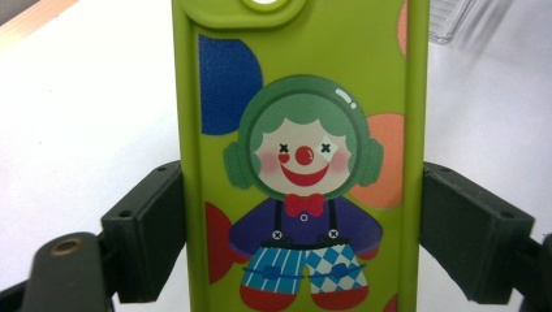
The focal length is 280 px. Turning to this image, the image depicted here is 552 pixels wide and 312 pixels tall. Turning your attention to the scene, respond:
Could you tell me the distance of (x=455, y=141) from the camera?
0.194 meters

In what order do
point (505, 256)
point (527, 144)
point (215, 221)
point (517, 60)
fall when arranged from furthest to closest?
point (517, 60) > point (527, 144) > point (215, 221) > point (505, 256)

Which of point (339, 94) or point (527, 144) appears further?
point (527, 144)

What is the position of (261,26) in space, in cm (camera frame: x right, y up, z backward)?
(-0.4, 3.4, -7.3)

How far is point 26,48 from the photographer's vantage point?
0.933ft

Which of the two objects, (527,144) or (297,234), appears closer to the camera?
(297,234)

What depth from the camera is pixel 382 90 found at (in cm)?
7.8

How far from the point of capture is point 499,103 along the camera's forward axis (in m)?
0.204

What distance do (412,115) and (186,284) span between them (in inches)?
6.13

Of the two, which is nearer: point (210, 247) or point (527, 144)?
point (210, 247)

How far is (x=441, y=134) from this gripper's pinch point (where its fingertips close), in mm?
138

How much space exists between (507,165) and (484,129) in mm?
29

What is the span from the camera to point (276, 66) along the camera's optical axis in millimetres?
76

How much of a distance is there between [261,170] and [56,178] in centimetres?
20.7

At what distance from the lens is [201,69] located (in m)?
0.076

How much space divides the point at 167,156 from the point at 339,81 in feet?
0.547

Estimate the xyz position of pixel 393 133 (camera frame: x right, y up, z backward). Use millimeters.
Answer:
(33, 7, -80)

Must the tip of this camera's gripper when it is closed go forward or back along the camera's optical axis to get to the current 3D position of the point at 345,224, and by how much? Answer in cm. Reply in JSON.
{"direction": "back", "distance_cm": 3.1}

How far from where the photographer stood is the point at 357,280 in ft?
0.276

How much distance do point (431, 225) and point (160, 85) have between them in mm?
234

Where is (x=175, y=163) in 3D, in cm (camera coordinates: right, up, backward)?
(-3.1, -0.2, -8.6)

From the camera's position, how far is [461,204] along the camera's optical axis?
68 mm

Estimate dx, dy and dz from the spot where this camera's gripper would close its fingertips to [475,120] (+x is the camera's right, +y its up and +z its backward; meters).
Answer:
(0.132, 0.033, -0.086)

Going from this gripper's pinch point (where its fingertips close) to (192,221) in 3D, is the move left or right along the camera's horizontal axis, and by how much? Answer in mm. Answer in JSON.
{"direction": "left", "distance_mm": 34}

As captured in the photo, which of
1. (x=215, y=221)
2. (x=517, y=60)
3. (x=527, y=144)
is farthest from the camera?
(x=517, y=60)

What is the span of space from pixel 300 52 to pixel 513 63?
23.3 centimetres

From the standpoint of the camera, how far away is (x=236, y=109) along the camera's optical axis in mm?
78
